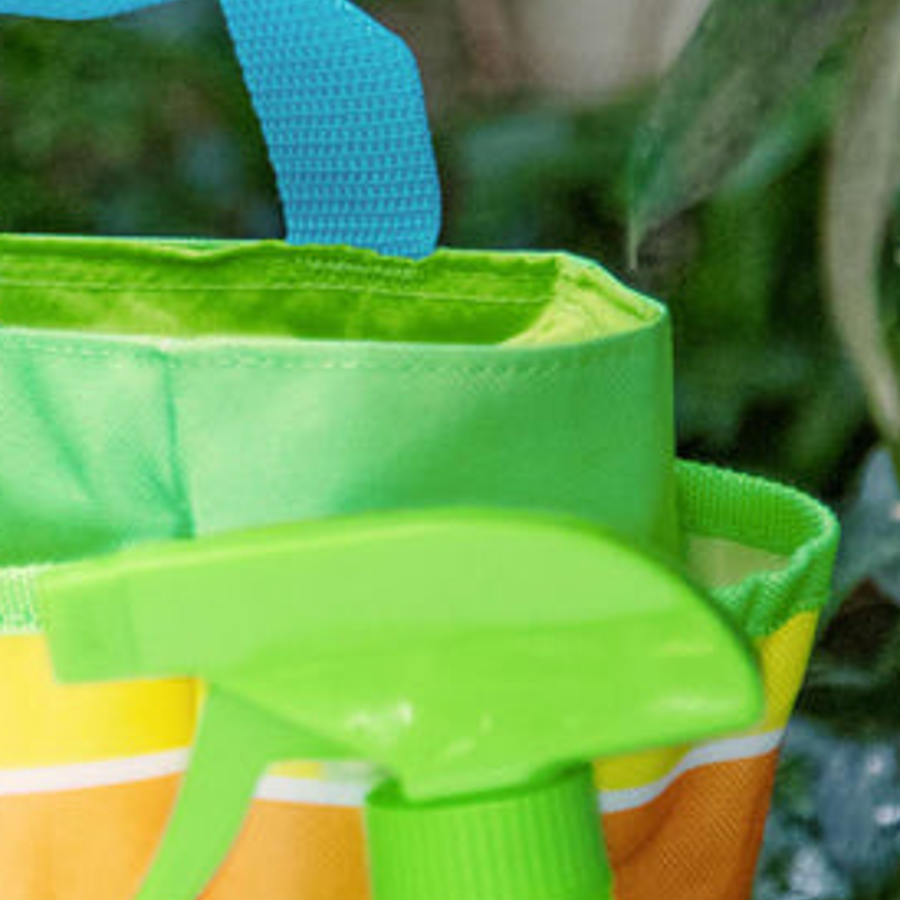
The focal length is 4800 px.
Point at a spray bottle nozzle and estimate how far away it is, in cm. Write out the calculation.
Position in the image: (395, 661)
Edge pixels: (60, 675), (737, 635)
Apparent size = √((737 − 60)² + (675 − 635)²) = 678 px
Real size ≈ 10.4 cm
Depth = focal length × real size / apparent size = 4800 × 10.4 / 678 = 73.6 cm
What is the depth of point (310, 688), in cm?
74.3
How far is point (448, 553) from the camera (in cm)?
73.0
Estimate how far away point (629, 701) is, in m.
0.732
